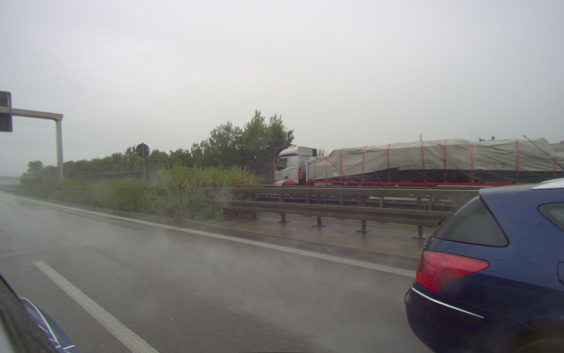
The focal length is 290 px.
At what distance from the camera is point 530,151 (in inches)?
460

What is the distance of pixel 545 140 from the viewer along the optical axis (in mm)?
11675

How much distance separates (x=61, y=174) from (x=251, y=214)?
29599 millimetres

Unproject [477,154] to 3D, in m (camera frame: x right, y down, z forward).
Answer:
(8.57, -0.88, 12.57)

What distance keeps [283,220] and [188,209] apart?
13.5 ft

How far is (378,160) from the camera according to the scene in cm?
1575

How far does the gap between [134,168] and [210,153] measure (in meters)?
34.1

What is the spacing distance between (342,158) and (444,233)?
1572cm

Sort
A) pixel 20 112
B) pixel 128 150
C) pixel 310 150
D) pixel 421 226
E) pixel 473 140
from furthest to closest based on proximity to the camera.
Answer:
pixel 128 150, pixel 20 112, pixel 310 150, pixel 473 140, pixel 421 226

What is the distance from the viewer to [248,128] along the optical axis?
48385 millimetres

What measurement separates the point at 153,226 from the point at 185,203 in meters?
2.02

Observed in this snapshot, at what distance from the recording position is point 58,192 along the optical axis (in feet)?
83.0

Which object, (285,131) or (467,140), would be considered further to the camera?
(285,131)

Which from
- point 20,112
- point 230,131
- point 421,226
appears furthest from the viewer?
point 230,131

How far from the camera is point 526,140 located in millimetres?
11777

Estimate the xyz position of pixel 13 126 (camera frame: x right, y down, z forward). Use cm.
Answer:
(-2556, -461, 2832)

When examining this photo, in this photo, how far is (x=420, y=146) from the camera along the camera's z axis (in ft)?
46.9

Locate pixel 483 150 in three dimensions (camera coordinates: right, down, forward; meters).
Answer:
(8.71, -1.02, 12.42)

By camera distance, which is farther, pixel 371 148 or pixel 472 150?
pixel 371 148

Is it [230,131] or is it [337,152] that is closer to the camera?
[337,152]

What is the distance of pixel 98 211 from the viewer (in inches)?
639

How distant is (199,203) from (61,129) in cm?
2793

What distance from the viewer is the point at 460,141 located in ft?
43.3
